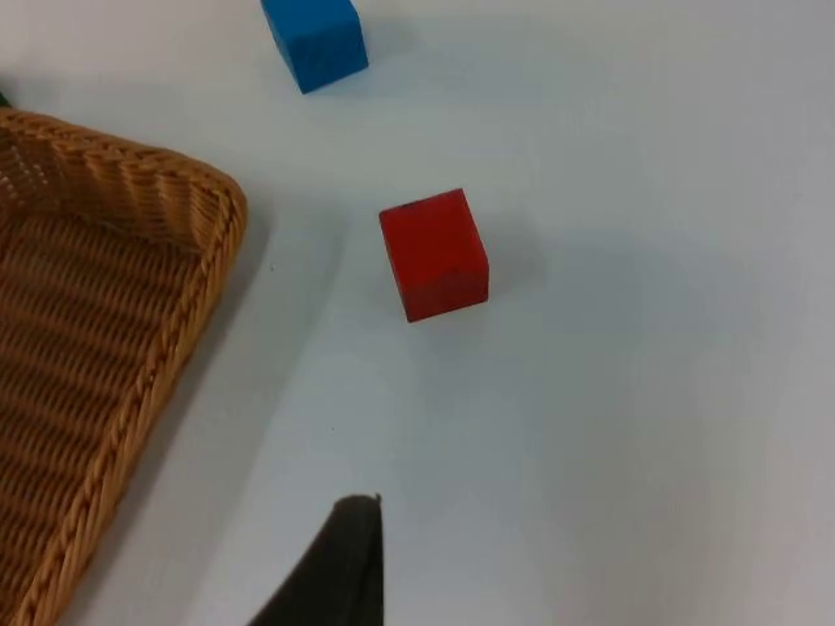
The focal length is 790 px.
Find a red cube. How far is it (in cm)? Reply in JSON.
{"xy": [433, 241], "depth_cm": 42.0}
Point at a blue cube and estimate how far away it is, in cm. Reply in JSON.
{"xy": [317, 33], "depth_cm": 49.0}
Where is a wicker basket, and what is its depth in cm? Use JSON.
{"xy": [123, 231], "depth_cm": 48.9}
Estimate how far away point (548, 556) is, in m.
0.40
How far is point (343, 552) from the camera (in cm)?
9.6
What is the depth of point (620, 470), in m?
0.41
